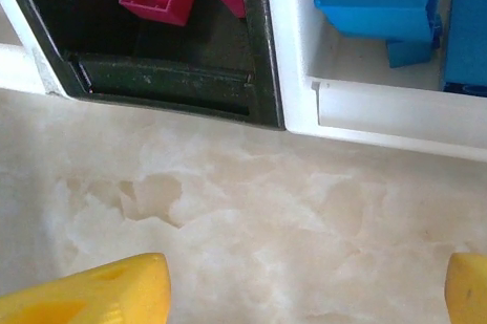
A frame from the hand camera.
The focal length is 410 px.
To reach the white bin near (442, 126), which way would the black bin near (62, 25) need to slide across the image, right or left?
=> right
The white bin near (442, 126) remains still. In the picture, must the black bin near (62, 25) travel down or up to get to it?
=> down
